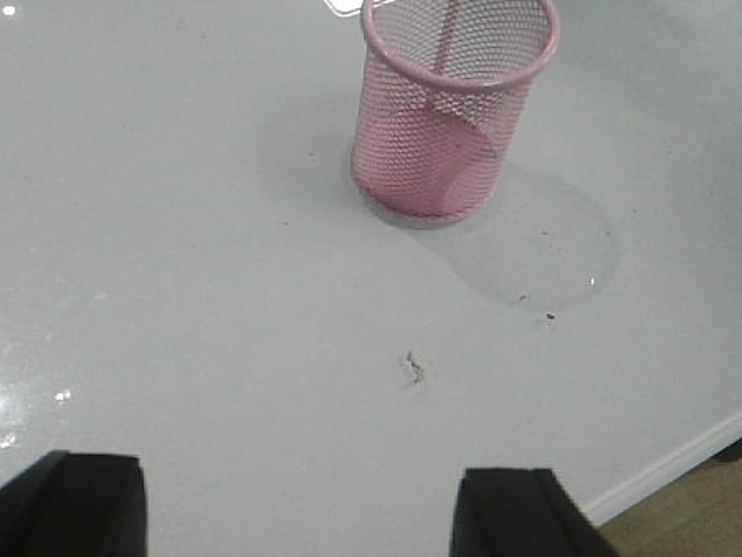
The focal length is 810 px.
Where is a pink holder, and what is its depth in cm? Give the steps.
Pixel: (461, 40)
Edges: (362, 90), (525, 101)
Apparent size = sqrt((525 - 362)^2 + (101 - 90)^2) = 163 px
Real size ≈ 7.8 cm
Depth = focal length * real size / apparent size = 810 * 7.8 / 163 = 38.8 cm
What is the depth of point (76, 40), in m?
0.50
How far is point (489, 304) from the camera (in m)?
0.41
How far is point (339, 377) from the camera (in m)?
0.39
